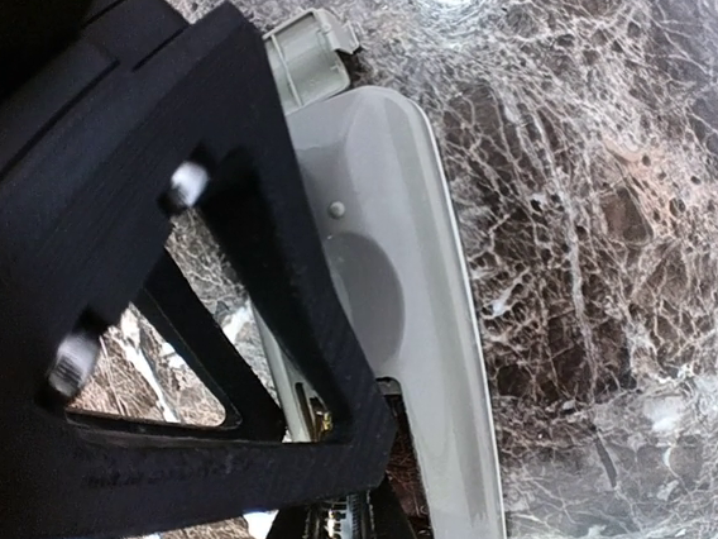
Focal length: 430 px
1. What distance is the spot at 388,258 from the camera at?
roughly 7.6 cm
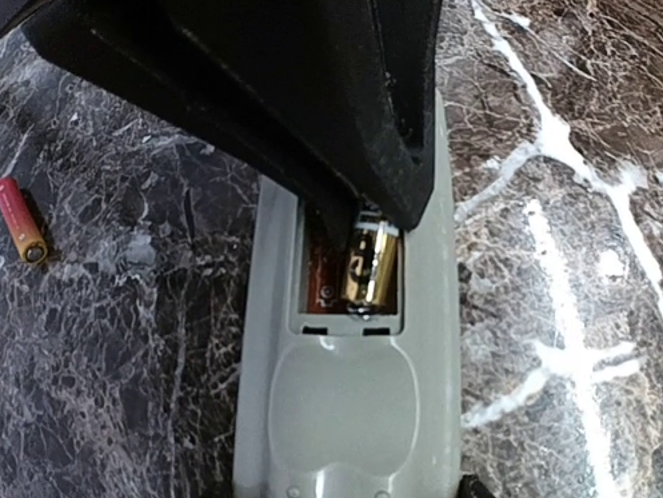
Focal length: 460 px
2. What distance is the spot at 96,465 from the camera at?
roughly 10.9 cm
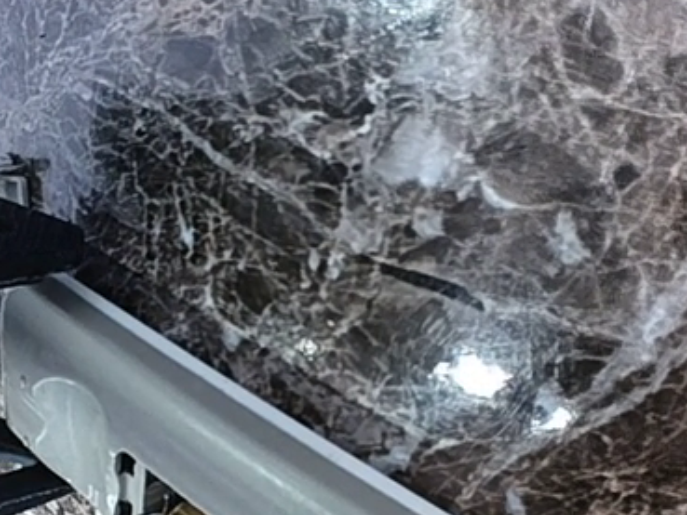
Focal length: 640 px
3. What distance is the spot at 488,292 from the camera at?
roughly 8.8 cm
